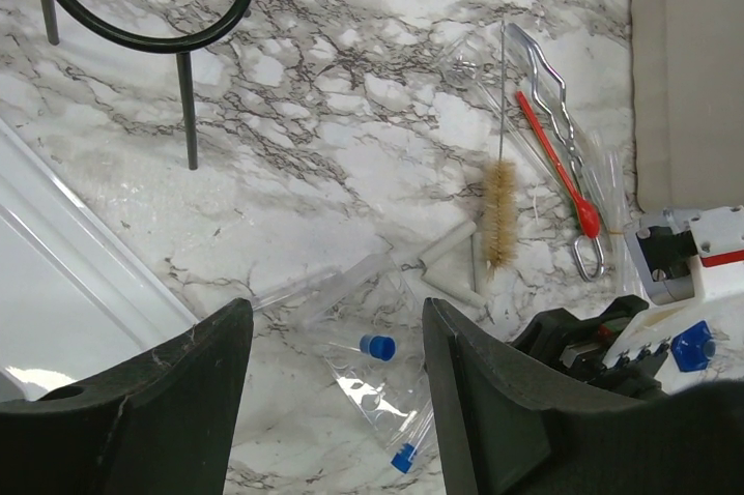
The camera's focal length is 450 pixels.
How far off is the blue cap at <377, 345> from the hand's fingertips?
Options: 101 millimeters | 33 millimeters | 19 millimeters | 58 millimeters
101 millimeters
